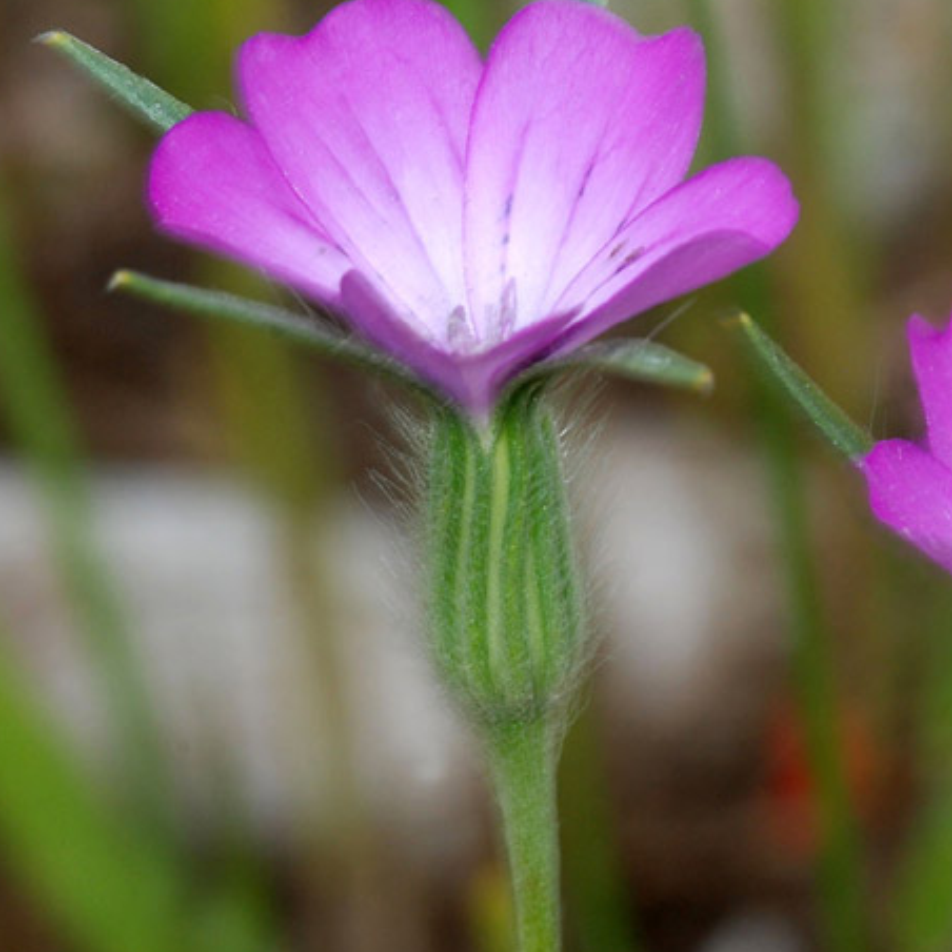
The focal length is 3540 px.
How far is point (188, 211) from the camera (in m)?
0.164
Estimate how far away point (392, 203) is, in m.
0.177
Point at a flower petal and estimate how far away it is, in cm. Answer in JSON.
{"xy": [375, 140], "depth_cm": 17.6}
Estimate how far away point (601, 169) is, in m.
0.174
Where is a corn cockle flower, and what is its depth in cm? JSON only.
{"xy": [470, 182], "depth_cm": 17.8}
